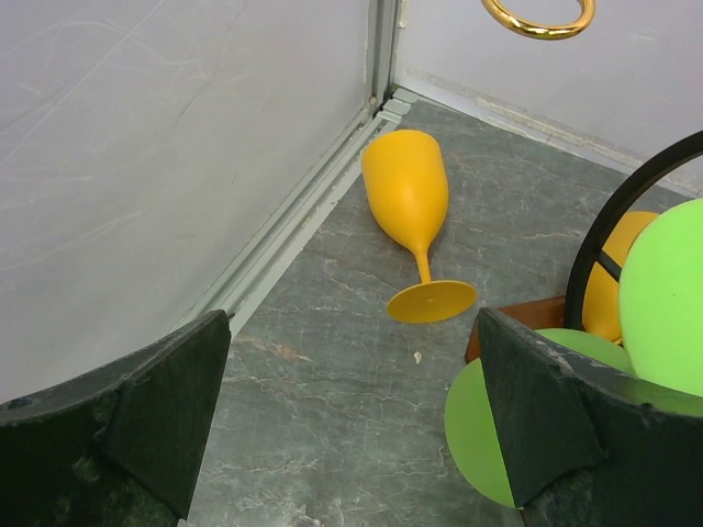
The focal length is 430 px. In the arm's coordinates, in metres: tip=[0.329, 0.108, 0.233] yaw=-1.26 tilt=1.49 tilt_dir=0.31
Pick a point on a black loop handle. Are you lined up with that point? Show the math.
Black loop handle: at (684, 150)
Spot straight below the gripper: (347, 452)
Error right in the image: about 0.175 m
Error up in the image: about 0.106 m
Image right, in the arm's axes = (cos(yaw), sin(yaw)) = (cos(-1.26), sin(-1.26)) = (0.306, -0.952)
Image up, in the arm's axes = (-sin(yaw), cos(yaw)) = (0.952, 0.306)
Move = error right * image right + error up * image up = 0.175 * (0.306, -0.952) + 0.106 * (0.952, 0.306) = (0.154, -0.134) m
New position = tip + move = (0.329, 0.108) + (0.154, -0.134) = (0.483, -0.026) m
Distance to move = sqrt(0.154^2 + (-0.134)^2) = 0.204 m
Lined up (within 0.02 m)? 0.204 >= 0.02, so no
